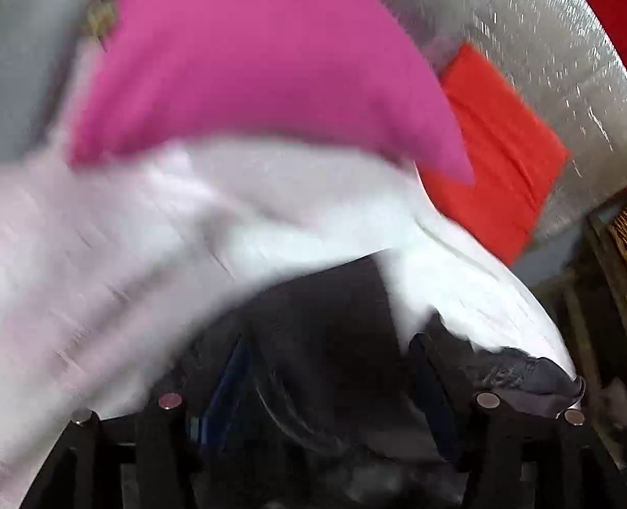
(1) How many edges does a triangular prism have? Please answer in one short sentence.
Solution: A triangular prism has nine edges.
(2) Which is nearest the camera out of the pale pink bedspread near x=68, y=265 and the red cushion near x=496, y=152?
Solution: the pale pink bedspread
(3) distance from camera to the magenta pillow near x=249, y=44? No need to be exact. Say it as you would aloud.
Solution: fifteen centimetres
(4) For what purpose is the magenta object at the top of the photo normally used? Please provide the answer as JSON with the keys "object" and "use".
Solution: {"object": "pillow", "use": "supporting the head or body while resting"}
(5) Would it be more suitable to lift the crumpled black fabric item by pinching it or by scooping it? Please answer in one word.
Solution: Pinching
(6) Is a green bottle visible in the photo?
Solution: No, none is visible.
